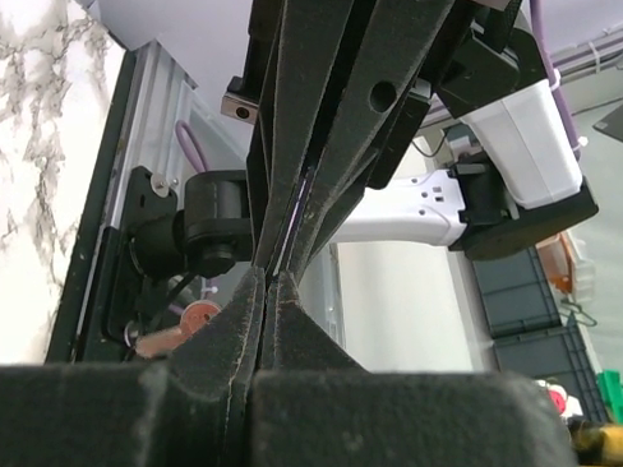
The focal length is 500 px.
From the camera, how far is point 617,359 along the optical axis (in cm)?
221.8

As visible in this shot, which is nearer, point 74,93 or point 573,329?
point 74,93

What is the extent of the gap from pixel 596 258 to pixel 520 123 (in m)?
2.410

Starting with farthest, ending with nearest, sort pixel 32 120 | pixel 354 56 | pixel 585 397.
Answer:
pixel 585 397, pixel 32 120, pixel 354 56

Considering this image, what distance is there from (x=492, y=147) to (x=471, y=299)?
2107 millimetres

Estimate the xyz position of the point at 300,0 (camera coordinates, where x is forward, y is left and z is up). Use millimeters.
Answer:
(141, 3, 67)

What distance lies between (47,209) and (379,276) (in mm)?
2163

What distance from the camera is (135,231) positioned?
1.645ft

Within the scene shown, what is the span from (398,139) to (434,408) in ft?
0.555

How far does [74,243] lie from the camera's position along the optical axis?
44.5 centimetres

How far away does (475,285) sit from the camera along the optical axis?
236.2cm

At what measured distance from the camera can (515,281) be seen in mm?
2311

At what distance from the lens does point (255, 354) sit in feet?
0.286

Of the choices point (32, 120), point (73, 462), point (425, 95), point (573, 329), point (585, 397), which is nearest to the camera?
point (73, 462)

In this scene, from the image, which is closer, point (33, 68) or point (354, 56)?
point (354, 56)

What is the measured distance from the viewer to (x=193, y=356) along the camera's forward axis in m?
0.084

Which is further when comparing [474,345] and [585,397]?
[474,345]

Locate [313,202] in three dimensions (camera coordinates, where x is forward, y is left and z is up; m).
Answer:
(0.155, 0.000, 0.010)

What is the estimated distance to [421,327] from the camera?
2330 mm

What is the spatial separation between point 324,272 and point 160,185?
0.467 metres

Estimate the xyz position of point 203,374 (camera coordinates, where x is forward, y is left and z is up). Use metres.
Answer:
(0.075, 0.016, -0.021)

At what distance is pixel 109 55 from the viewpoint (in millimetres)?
561

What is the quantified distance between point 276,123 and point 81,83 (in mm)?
440
